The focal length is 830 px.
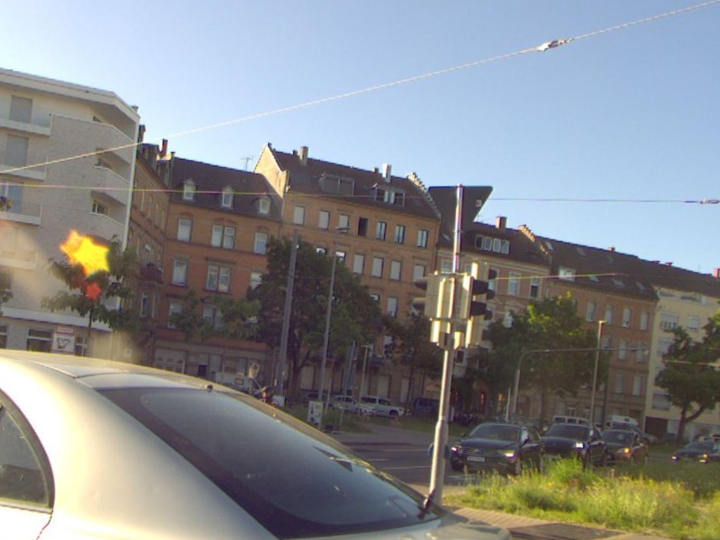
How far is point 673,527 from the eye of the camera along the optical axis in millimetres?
12941

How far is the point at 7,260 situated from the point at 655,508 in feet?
142

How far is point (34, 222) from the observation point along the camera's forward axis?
4981 centimetres

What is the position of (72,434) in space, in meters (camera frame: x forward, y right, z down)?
(3.21, -1.17, 0.64)

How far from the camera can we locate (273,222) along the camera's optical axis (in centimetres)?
7388

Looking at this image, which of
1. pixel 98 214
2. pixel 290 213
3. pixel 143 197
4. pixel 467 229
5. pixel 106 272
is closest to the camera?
pixel 467 229

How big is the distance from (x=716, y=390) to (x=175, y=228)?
45.8 meters

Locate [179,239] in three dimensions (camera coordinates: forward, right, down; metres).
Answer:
(70.39, -15.66, -2.57)

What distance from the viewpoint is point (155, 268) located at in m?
66.8

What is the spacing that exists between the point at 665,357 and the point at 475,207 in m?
71.3

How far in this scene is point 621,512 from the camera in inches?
548

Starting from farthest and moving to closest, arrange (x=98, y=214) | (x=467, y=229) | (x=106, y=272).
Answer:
(x=98, y=214) > (x=106, y=272) > (x=467, y=229)

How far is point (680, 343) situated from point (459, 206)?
7140 cm

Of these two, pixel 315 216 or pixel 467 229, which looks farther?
pixel 315 216

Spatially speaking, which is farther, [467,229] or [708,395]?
[708,395]

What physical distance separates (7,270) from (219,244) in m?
25.2

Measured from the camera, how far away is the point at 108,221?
56145 millimetres

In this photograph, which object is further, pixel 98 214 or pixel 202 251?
pixel 202 251

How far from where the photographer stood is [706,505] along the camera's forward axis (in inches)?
764

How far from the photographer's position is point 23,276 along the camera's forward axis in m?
49.7

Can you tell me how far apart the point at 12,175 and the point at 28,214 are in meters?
2.46

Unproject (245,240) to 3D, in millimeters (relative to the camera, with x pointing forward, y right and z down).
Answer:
(73073, -10224, -2527)

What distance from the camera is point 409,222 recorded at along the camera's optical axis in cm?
8113
